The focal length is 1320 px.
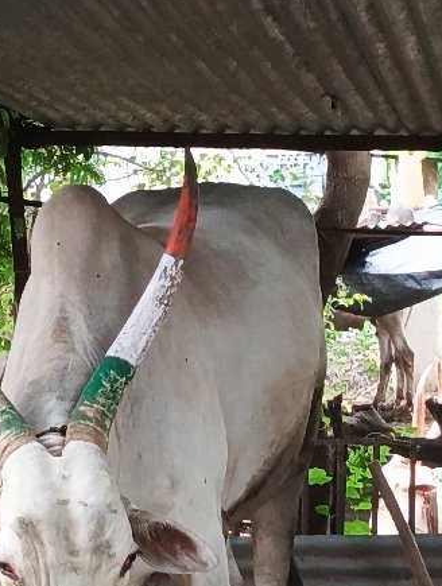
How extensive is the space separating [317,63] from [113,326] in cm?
127

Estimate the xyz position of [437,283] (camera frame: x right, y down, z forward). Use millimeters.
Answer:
(1338, -56, 8202)

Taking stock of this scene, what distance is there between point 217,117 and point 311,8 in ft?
4.15

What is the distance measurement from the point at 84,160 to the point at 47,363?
259 centimetres

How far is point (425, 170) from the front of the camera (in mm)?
15719

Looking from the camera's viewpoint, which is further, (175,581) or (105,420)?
(175,581)

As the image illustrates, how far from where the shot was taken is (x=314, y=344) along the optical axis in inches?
207

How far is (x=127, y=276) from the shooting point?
407cm

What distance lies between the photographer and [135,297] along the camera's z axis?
4038 mm

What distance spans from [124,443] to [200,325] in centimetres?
80

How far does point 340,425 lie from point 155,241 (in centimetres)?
271

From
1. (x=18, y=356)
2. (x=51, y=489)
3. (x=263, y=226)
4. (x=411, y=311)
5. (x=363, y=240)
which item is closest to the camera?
(x=51, y=489)

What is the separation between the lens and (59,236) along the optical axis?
4.01 meters

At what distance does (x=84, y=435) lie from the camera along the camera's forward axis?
3.15m

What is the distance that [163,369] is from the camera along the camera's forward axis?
3903 mm

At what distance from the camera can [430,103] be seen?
495 centimetres

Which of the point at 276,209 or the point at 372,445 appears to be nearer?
the point at 276,209

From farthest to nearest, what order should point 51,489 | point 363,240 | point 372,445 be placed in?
point 363,240 > point 372,445 > point 51,489

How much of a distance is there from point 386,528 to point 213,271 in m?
8.04

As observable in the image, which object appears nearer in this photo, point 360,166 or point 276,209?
point 276,209

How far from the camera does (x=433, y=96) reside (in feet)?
16.0

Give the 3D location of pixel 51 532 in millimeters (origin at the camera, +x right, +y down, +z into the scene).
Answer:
(-376, 533, 2895)

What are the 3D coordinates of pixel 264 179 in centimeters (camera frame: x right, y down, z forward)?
(45, -116, 1371)
